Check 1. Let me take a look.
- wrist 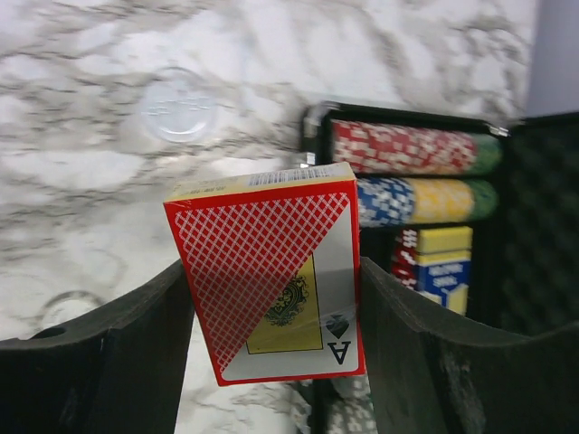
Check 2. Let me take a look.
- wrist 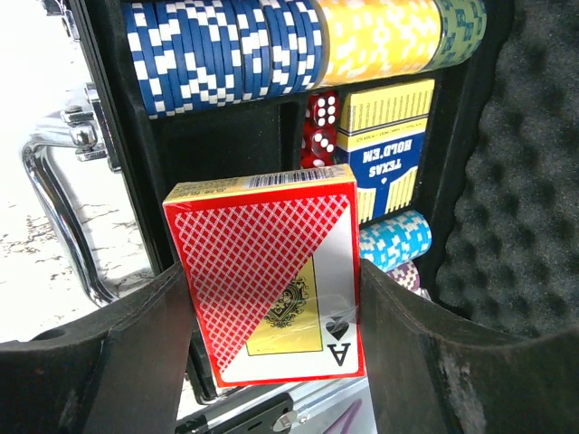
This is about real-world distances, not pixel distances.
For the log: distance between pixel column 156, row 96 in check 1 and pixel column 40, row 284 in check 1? 5.5 in
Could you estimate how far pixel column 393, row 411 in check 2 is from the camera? 3.6 in
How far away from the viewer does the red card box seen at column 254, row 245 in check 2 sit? 4.9 in
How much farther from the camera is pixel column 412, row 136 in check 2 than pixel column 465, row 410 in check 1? 6.8 in
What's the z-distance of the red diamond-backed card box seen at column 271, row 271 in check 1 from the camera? 5.0 in
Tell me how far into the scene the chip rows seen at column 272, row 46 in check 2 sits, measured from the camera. 5.3 in
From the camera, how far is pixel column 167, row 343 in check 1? 4.1 in
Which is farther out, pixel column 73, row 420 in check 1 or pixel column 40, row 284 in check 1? pixel column 40, row 284 in check 1
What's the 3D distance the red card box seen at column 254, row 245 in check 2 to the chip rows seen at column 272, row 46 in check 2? 3.0 in
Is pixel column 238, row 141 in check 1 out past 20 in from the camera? no
